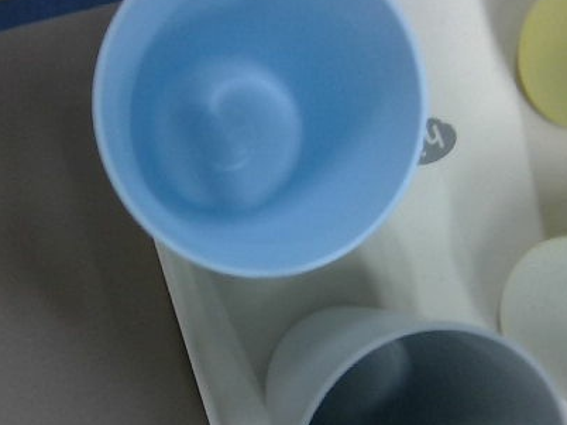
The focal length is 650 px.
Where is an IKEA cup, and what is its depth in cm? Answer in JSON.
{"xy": [260, 103], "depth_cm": 22.7}
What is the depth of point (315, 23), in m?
0.179
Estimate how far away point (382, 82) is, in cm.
16.9
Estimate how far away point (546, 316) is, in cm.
21.4
